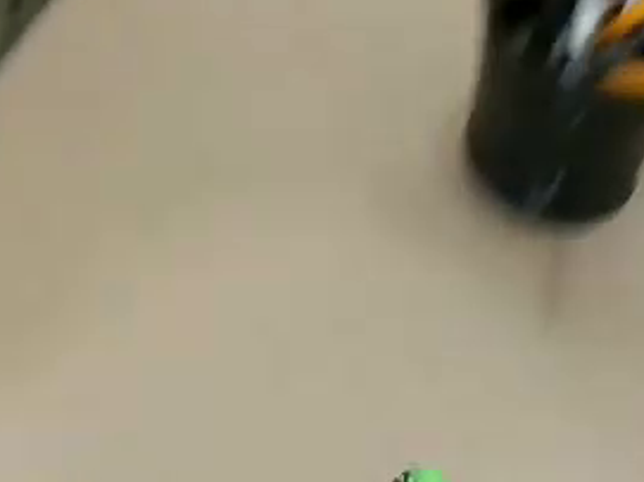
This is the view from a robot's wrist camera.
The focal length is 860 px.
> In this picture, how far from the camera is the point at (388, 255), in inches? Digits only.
14.0
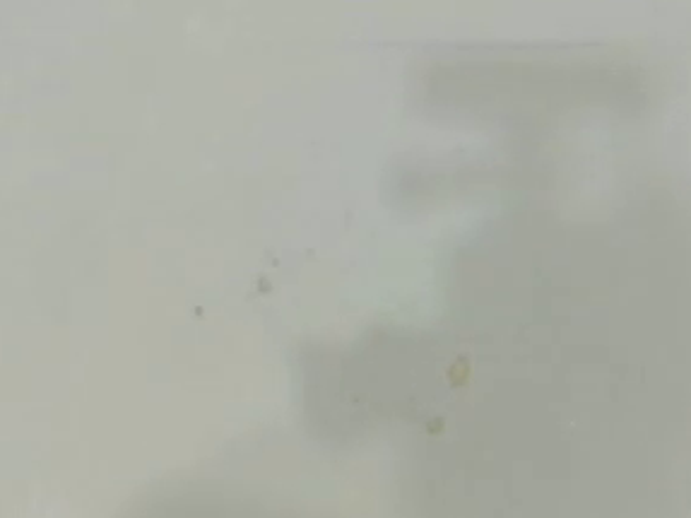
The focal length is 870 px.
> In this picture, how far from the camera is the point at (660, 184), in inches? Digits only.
12.1
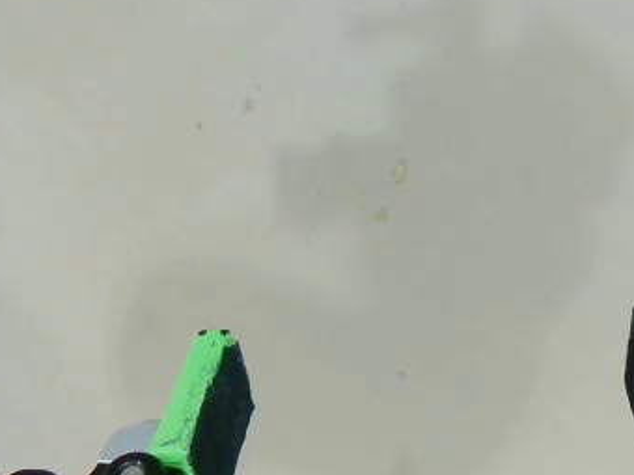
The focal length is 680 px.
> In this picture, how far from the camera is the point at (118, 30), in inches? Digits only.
12.2
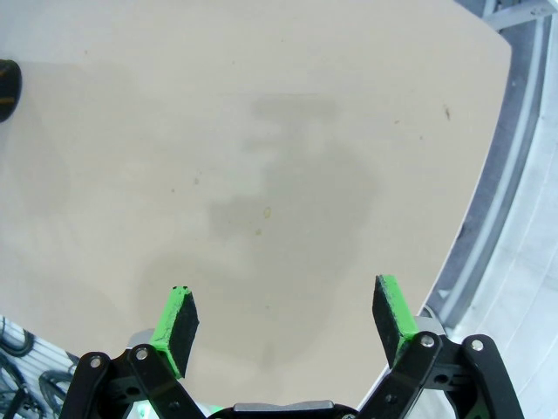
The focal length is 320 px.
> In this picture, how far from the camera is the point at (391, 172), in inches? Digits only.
12.9
